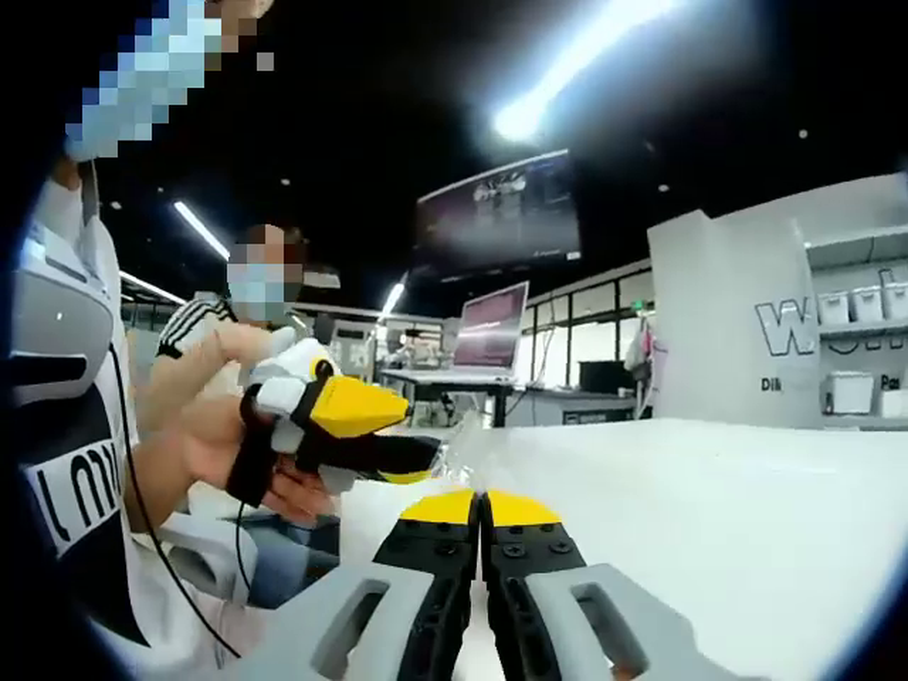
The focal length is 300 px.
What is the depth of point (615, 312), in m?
3.973
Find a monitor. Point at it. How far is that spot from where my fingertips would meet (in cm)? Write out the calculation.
Where the fingertips would meet: pixel (498, 475), depth ≈ 12.8 cm
Monitor: pixel (490, 318), depth ≈ 86.7 cm
Forward = object depth - fingertip depth = 86.7 - 12.8 = 73.9 cm
Right of the fingertips ≈ 3.8 cm
Down from the fingertips ≈ -15.7 cm
Distance = √(forward² + right² + down²) = √(73.9² + 3.8² + (-15.7)²) = 75.6 cm
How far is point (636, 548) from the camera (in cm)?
17.6
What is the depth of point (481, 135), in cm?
183.0
